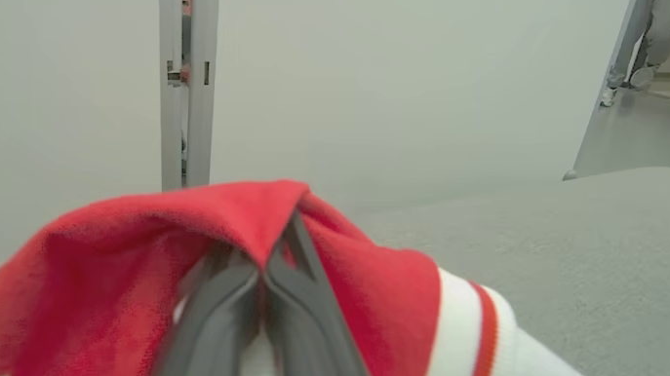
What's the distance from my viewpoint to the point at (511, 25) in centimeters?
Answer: 99.2
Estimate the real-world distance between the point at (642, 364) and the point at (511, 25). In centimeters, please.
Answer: 74.2
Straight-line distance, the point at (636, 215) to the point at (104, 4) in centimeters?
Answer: 75.2
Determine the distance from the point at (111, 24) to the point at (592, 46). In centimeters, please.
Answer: 103.4
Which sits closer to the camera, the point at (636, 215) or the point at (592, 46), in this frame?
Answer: point at (636, 215)
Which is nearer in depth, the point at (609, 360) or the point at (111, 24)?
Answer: point at (609, 360)
